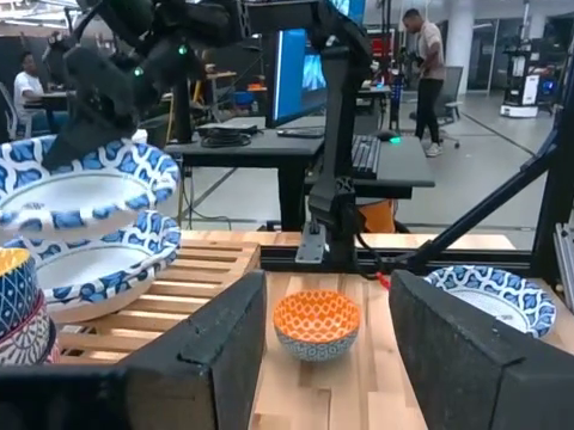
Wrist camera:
| the spot at <185, 294> camera depth | 39.2 cm |
| the spot at <466, 381> range from camera | 6.7 cm |
| deeper object, the spot at <28, 293> vs the spot at <81, 87> | the spot at <81, 87> |
| camera range gap the spot at <397, 295> over the spot at <462, 337> | 3.1 cm |
| the spot at <214, 157> observed depth | 117.8 cm |
